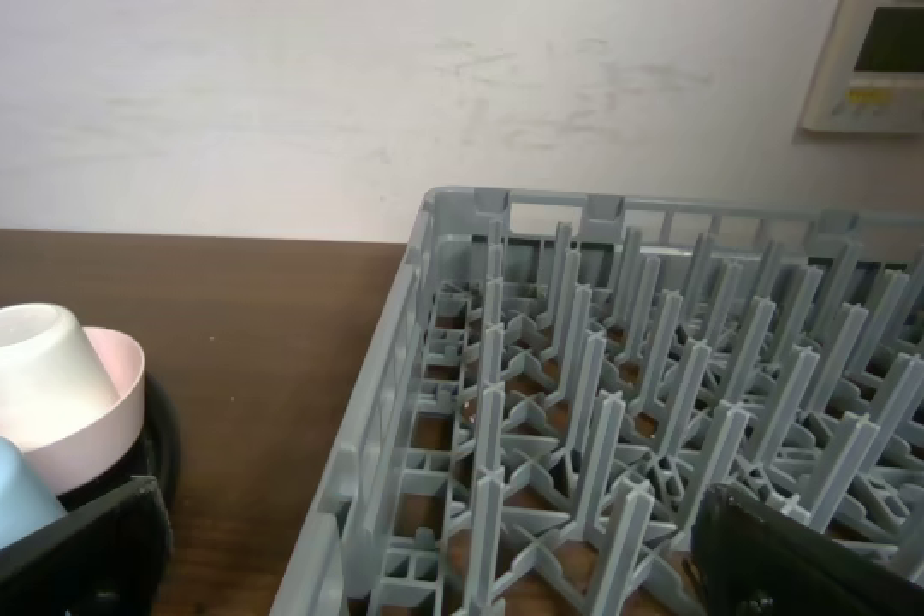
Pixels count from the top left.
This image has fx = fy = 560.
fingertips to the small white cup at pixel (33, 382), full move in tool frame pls Left 213 millimetres / down 88 millimetres / forward 177 millimetres
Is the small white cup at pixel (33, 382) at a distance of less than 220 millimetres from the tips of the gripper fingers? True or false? False
